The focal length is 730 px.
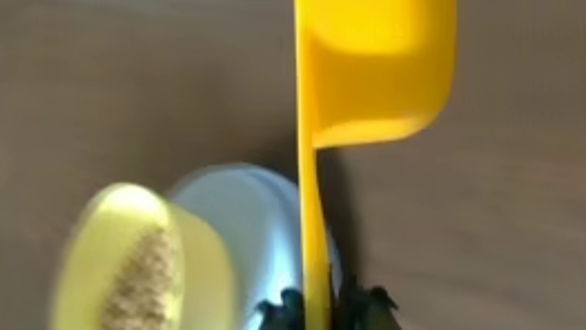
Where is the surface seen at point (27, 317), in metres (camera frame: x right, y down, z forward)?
(-0.217, 0.124, 0.611)

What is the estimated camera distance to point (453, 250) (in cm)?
33.2

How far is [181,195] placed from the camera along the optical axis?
0.421 meters

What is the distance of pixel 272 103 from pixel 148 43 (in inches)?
6.87

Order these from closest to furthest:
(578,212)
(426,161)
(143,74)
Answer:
(578,212) → (426,161) → (143,74)

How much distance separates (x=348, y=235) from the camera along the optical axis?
379 mm

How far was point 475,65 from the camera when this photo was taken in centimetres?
34.4

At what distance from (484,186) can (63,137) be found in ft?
1.411

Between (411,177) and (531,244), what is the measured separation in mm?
72

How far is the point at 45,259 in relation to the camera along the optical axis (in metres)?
0.613

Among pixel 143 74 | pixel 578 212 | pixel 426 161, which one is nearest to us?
pixel 578 212

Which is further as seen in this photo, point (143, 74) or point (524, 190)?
point (143, 74)

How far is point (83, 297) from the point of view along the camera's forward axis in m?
0.416

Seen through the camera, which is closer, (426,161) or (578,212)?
(578,212)

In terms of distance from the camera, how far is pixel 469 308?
1.050ft

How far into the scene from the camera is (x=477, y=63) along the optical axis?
343 millimetres

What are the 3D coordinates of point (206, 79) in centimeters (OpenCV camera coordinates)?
(-6.0, -6.1, 50.5)

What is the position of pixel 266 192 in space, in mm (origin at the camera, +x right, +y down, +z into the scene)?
(-13, 14, 378)

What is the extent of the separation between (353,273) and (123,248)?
5.38 inches

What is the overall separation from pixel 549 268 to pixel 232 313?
150 millimetres

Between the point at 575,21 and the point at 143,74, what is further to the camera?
the point at 143,74

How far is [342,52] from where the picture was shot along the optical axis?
10.5cm

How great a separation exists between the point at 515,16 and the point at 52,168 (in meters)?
0.448
